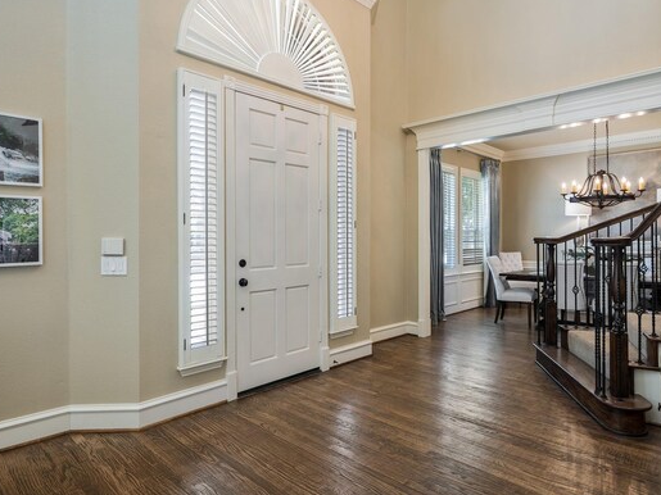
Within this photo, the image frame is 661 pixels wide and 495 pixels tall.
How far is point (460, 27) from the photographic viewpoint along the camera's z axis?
491cm

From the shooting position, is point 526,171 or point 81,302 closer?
point 81,302

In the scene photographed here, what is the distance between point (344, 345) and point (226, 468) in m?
2.10

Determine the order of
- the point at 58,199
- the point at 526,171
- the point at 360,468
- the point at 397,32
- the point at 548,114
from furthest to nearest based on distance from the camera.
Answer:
1. the point at 526,171
2. the point at 397,32
3. the point at 548,114
4. the point at 58,199
5. the point at 360,468

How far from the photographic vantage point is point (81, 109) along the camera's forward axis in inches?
114

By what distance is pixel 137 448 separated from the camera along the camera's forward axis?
266cm

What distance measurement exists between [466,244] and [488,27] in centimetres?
378

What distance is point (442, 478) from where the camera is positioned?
219 cm

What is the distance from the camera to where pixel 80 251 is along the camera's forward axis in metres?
2.91

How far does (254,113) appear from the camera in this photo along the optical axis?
11.6 feet

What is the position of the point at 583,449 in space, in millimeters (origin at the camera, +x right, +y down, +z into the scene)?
(1575, 1257, 2444)

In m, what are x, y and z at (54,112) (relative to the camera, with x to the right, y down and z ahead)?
(-1.86, -0.92, 2.84)

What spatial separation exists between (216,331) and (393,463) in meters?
1.68

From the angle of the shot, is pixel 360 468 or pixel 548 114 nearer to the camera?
pixel 360 468

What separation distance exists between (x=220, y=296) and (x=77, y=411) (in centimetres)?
121

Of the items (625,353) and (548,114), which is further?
(548,114)

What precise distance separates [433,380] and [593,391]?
1.31m

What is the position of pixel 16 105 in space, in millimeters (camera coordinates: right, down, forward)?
(-2017, -914, 2704)

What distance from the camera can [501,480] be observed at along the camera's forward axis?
7.08 feet

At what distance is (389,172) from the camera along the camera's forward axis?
521 cm

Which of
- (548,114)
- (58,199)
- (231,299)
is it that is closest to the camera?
(58,199)

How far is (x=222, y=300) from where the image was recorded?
3.31 m

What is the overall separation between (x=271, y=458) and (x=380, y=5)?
5.16 m
